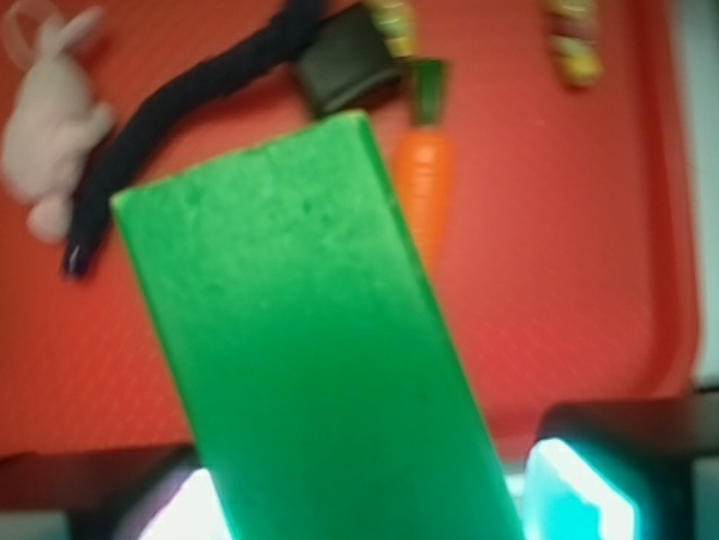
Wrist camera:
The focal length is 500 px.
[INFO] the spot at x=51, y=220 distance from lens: 0.222 m
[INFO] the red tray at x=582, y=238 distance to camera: 0.235 m
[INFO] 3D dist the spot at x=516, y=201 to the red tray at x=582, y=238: 0.037 m
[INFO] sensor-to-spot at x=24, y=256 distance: 0.237 m
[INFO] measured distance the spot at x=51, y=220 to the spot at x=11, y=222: 0.034 m
